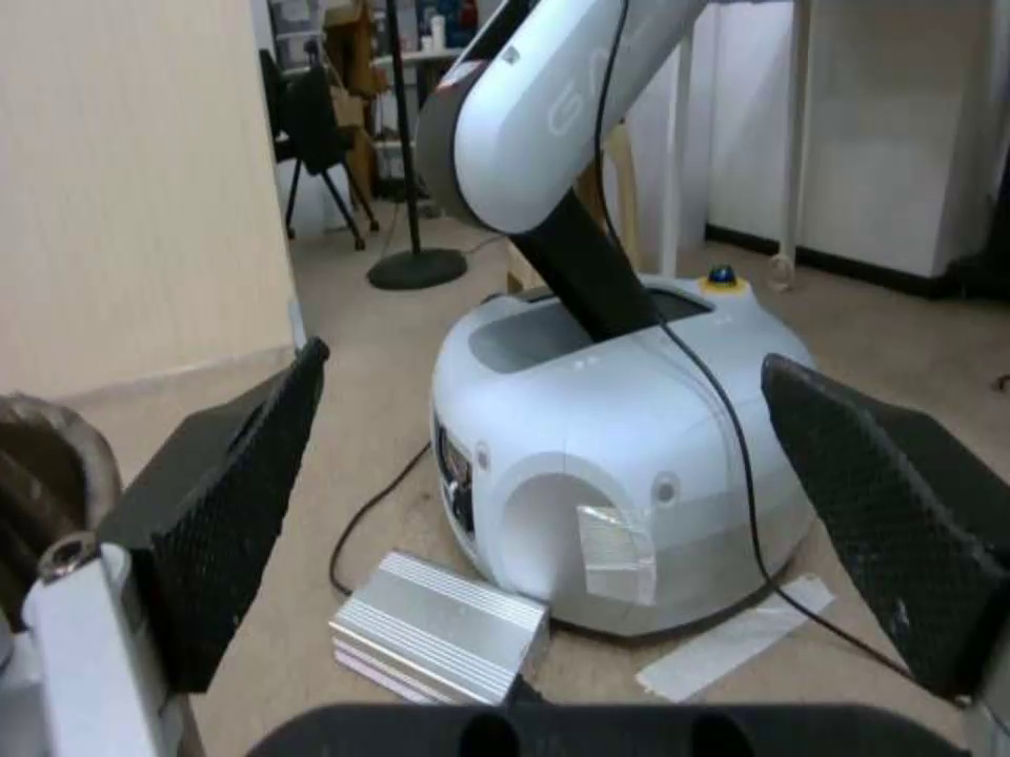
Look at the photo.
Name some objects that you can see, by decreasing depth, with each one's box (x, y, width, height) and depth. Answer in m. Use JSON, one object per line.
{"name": "cardboard box", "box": [330, 86, 35, 41], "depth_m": 3.271}
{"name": "white table", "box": [371, 48, 93, 19], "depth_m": 2.794}
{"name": "black office chair", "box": [260, 49, 119, 201], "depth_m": 2.137}
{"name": "black round stand base", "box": [367, 248, 100, 42], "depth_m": 1.940}
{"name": "white table", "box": [656, 0, 157, 290], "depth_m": 1.597}
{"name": "silver metal box", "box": [330, 552, 218, 152], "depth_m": 0.599}
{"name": "white paper strip", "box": [637, 575, 196, 127], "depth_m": 0.573}
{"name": "white mobile robot base", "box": [432, 277, 381, 359], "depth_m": 0.551}

